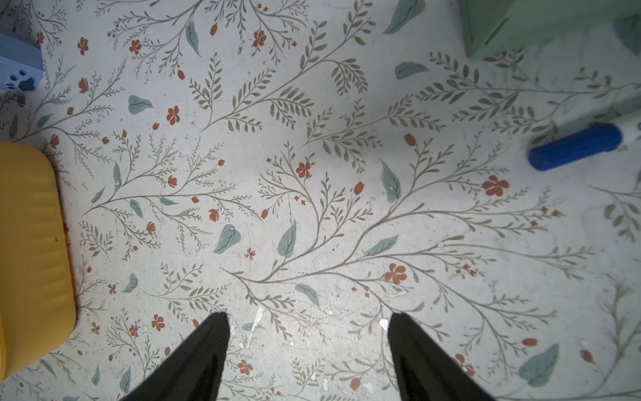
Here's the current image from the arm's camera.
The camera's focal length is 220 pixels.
Input: Work out how much the end effector should move sideways and vertically to point at the blue-and-white whiteboard marker. (Unit: metres) Answer in a sentence.
Output: Move 0.157 m right and 0.051 m up.
Input: If the hand keeps moving straight where it points, how far until the fingertips are level with the blue-and-white whiteboard marker, in metres? Tell me briefly.
Output: Close to 0.074 m.
